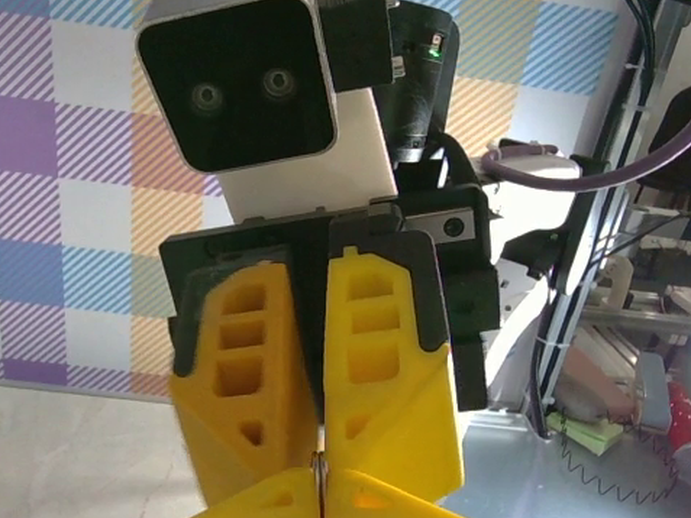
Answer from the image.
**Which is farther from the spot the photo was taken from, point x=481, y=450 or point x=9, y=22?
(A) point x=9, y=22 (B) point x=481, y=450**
B

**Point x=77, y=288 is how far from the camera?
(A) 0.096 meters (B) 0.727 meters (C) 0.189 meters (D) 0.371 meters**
B

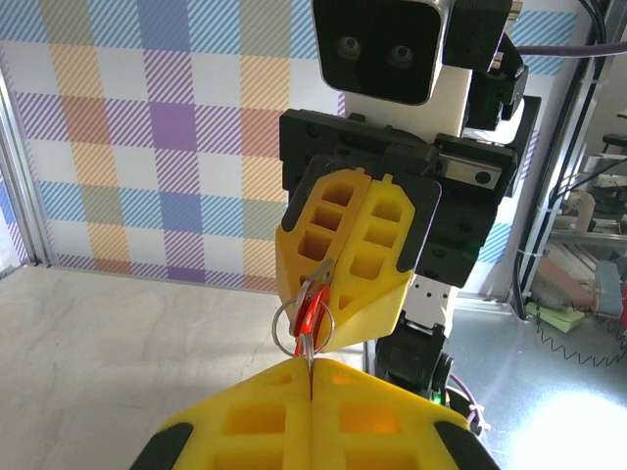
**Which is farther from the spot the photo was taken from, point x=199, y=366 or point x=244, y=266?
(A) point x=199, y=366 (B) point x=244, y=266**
B

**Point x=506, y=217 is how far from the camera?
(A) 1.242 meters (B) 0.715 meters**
B

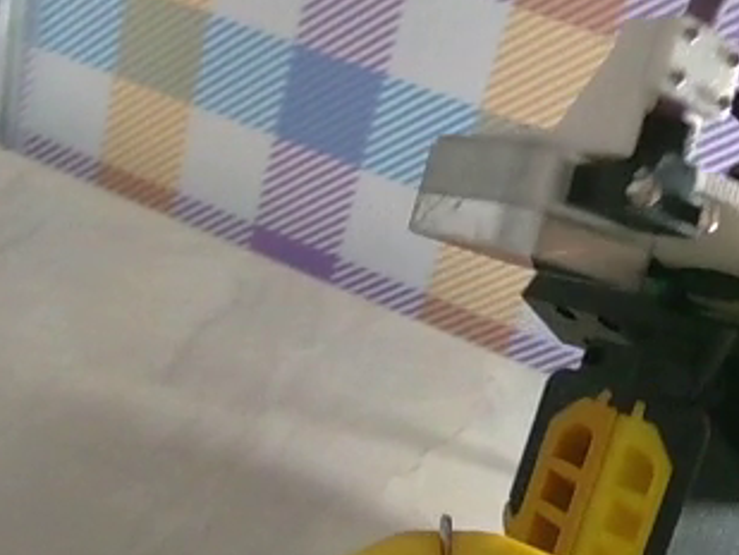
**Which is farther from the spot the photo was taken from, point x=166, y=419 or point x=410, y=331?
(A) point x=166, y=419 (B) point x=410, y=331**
B

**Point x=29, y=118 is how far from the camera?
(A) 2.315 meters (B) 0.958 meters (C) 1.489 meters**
B

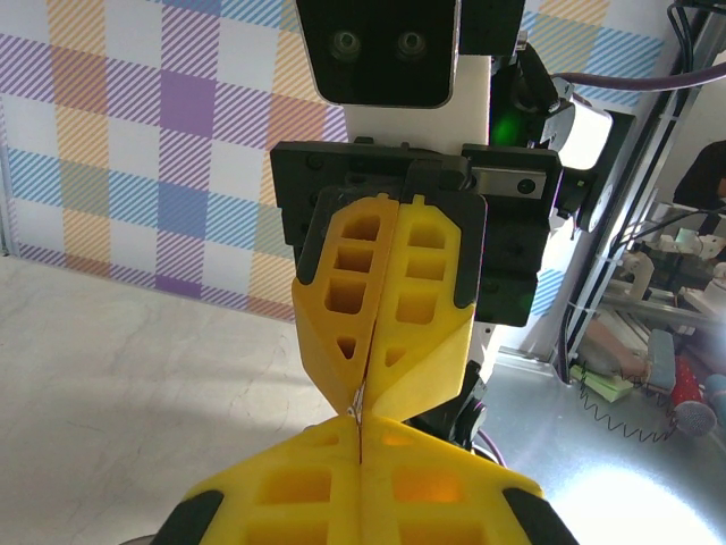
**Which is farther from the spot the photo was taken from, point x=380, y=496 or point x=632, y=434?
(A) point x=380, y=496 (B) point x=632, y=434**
B

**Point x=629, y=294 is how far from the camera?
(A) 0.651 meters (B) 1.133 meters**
B

